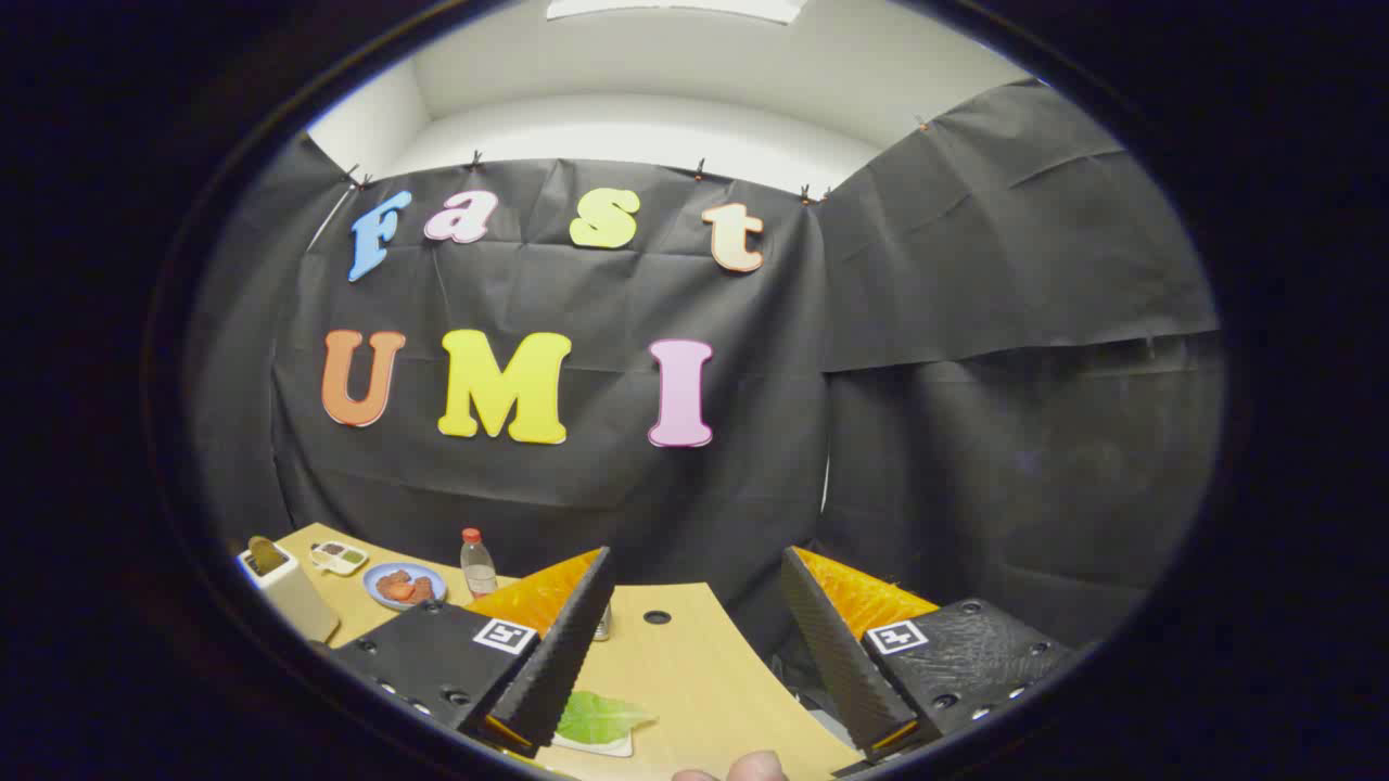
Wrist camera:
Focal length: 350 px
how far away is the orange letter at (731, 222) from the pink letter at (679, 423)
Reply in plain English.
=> From the pink letter at (679, 423) to the orange letter at (731, 222) it is 0.731m.
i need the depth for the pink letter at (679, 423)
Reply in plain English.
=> The range from the camera to the pink letter at (679, 423) is 0.900m.
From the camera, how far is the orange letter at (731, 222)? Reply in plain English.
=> The depth of the orange letter at (731, 222) is 0.978m.
